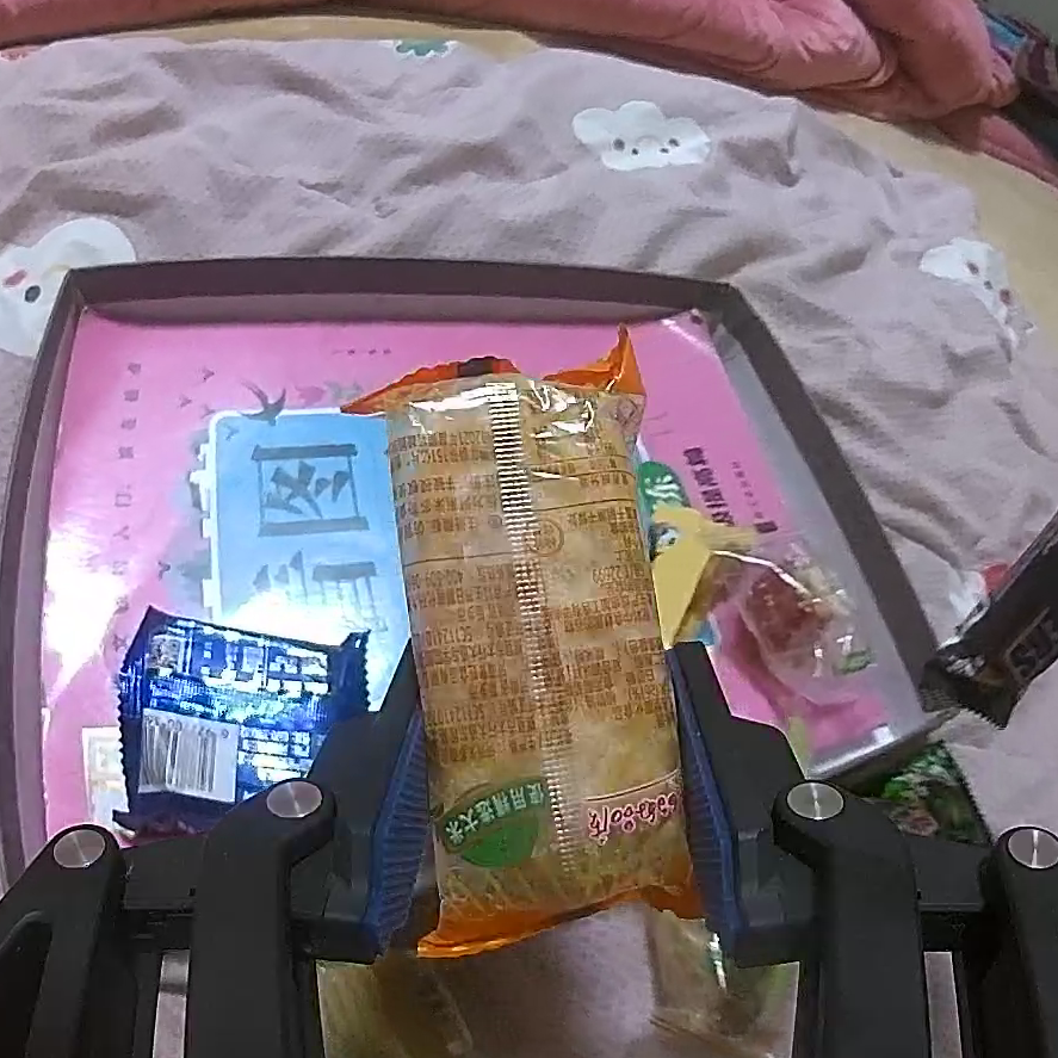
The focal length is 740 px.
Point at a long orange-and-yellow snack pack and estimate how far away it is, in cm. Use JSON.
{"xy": [538, 608], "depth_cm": 10.1}
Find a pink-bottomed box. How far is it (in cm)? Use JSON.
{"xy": [389, 280], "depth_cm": 29.0}
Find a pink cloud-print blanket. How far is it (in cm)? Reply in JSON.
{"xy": [461, 155], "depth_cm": 36.6}
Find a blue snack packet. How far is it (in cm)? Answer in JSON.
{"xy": [240, 704], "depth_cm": 16.8}
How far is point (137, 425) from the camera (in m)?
0.23
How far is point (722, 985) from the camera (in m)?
0.16
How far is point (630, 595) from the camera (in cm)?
10.7
